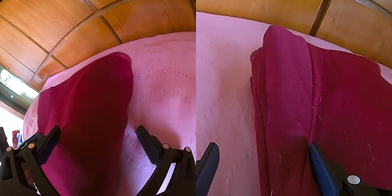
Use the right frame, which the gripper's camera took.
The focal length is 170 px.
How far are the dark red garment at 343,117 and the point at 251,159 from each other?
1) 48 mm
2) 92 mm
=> 2
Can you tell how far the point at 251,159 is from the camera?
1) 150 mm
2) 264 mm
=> 1
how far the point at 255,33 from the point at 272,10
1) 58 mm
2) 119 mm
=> 2
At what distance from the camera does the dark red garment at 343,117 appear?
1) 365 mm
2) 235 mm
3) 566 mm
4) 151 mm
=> 4
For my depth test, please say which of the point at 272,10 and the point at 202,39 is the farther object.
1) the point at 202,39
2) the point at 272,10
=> 2
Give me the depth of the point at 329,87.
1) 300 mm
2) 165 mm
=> 2
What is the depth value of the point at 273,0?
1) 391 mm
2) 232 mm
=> 1
